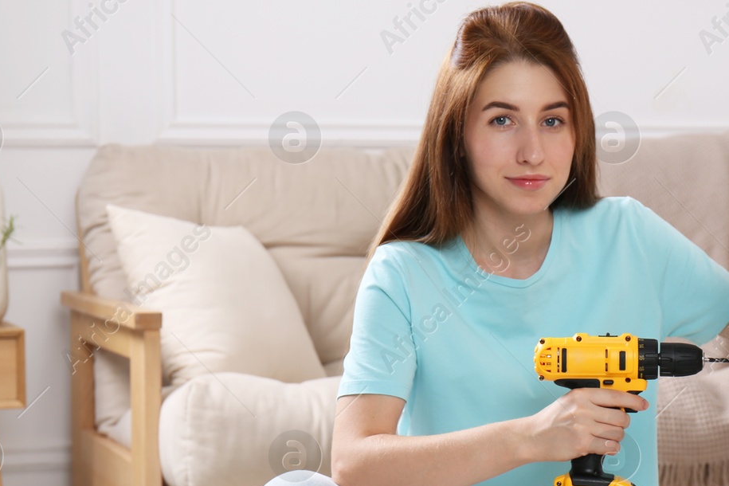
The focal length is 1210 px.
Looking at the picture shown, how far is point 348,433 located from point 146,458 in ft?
3.05

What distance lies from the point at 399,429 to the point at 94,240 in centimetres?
146

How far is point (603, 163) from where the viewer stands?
269 cm

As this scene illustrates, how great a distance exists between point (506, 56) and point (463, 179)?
15 centimetres

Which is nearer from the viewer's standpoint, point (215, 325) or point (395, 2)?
point (215, 325)

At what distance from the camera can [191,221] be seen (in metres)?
2.70

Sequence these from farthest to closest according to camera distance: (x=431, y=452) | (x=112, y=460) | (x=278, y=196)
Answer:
1. (x=278, y=196)
2. (x=112, y=460)
3. (x=431, y=452)

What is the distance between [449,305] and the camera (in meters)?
1.33

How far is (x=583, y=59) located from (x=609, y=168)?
477 mm

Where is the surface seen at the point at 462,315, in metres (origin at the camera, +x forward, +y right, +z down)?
(1.33, 0.11, 0.08)

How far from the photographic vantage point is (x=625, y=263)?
4.44 feet

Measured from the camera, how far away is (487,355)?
1.32 m

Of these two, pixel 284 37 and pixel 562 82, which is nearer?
pixel 562 82

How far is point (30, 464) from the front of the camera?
281cm

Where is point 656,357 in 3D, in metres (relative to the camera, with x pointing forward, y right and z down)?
(1.11, 0.27, 0.11)

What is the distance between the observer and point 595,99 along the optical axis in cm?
304

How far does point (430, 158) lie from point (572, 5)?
1.82 metres

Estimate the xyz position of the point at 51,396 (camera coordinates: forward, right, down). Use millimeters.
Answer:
(2838, -719, 354)

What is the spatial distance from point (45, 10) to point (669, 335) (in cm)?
192

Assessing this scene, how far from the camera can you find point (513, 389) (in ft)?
4.29

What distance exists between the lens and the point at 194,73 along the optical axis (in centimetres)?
292

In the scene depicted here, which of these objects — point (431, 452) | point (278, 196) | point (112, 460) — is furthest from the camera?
point (278, 196)

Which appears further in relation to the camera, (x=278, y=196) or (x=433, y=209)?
(x=278, y=196)
